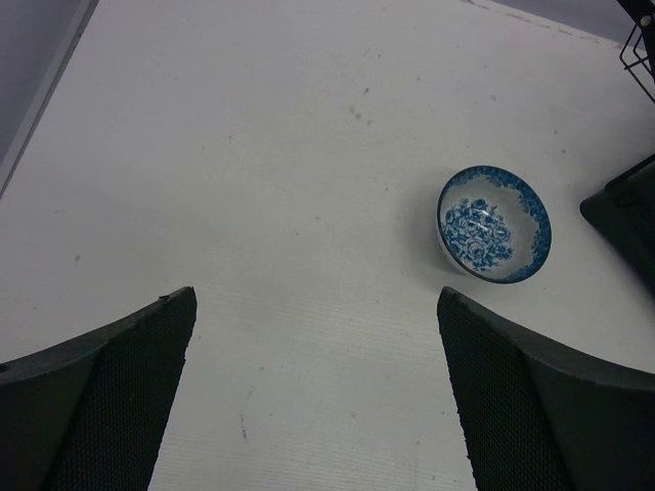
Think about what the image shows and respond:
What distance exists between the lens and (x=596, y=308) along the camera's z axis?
0.432 metres

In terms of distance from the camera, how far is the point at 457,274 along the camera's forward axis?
41.2 cm

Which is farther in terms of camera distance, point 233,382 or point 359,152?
point 359,152

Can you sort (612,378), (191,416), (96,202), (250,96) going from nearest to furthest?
(612,378) < (191,416) < (96,202) < (250,96)

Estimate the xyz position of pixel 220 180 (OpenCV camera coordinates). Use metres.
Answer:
(-0.112, -0.068, 0.394)

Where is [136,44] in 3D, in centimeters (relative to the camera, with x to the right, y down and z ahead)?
(-21.0, -21.7, 42.0)

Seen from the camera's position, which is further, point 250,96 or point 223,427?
point 250,96

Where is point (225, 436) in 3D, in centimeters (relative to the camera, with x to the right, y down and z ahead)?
(-9.1, 15.8, 33.3)

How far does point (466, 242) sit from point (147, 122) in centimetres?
34.6

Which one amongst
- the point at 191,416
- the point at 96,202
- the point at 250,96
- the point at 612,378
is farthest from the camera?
the point at 250,96

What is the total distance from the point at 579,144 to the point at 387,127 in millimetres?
250

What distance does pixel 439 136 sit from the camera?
45.6 centimetres

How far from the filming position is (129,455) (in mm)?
98

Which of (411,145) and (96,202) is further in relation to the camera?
(411,145)

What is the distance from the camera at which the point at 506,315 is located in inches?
16.17

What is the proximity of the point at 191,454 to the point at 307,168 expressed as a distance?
0.928 ft

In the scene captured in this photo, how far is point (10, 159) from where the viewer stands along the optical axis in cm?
36.8

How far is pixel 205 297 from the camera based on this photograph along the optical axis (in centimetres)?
36.1

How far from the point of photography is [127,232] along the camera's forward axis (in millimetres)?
364

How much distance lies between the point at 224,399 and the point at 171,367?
241mm

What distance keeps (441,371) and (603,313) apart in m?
0.203

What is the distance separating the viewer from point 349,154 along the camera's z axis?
42.8 centimetres

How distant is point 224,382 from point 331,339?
10.1 cm
